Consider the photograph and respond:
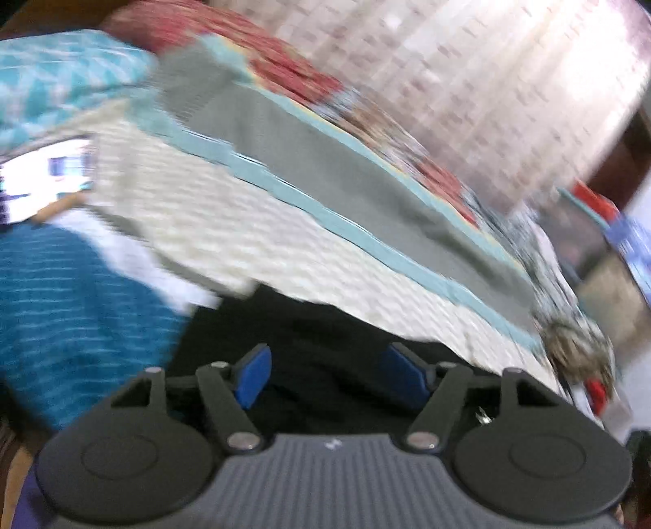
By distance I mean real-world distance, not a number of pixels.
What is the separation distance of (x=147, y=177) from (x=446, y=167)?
1.372 m

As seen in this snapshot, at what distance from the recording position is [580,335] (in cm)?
63.7

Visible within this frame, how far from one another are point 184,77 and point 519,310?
1.123 metres

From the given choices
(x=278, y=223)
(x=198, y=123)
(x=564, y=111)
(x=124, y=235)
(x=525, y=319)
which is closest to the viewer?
(x=124, y=235)

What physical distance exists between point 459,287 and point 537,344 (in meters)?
0.341

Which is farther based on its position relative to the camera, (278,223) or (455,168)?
(455,168)

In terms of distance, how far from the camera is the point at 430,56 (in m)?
1.024

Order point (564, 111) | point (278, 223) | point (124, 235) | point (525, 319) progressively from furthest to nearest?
1. point (564, 111)
2. point (525, 319)
3. point (278, 223)
4. point (124, 235)

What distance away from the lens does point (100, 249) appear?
231 mm

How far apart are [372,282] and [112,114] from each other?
22.56 inches

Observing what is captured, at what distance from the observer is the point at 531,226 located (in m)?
1.207

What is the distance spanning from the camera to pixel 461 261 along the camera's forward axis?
30.90 inches

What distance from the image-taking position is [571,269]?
999 mm

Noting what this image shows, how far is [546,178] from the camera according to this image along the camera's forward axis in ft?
4.197

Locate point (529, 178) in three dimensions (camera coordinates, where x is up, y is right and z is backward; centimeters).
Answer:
(53.3, 104.3, -130.4)

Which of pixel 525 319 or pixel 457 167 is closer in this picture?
pixel 525 319

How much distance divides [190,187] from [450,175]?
42.66 inches

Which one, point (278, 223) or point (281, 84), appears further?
point (281, 84)

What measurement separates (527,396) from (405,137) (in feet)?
3.753

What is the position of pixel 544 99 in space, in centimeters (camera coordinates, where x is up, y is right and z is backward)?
(88.7, 105.0, -103.2)

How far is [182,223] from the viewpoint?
0.332 metres

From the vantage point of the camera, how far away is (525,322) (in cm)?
78.4

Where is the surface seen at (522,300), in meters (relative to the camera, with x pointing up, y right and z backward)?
(-0.073, 0.614, -0.843)
